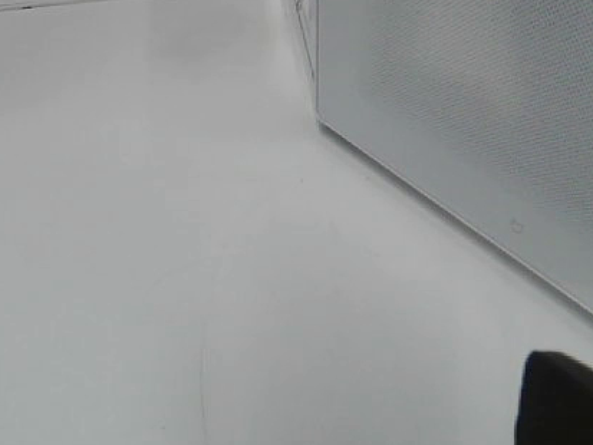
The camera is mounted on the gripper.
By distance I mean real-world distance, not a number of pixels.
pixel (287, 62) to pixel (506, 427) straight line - 35.2 centimeters
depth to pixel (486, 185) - 44.1 centimeters
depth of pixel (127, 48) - 63.7 centimeters
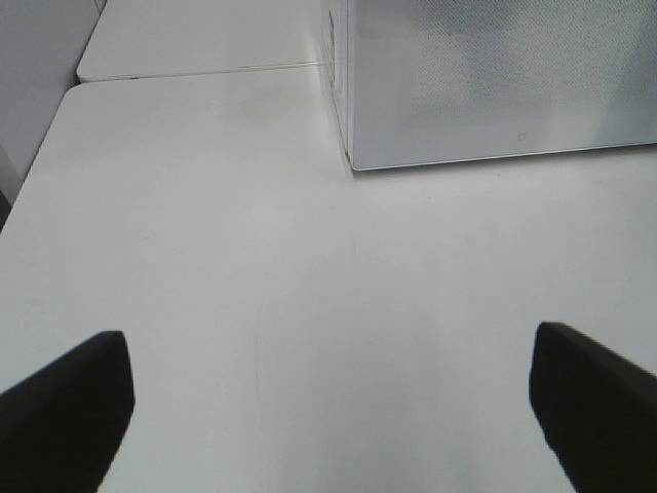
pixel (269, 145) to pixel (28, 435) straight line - 52.6 centimeters
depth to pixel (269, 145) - 59.2 centimeters
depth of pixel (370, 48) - 43.2 centimeters
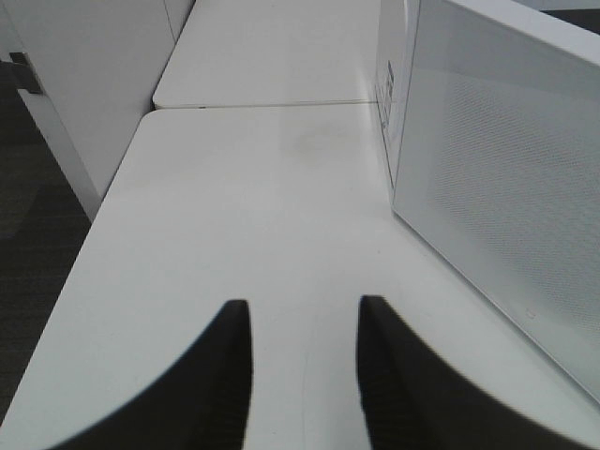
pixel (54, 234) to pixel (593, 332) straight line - 158.0 centimeters
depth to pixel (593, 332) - 34.1 centimeters
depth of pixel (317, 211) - 54.5 centimeters
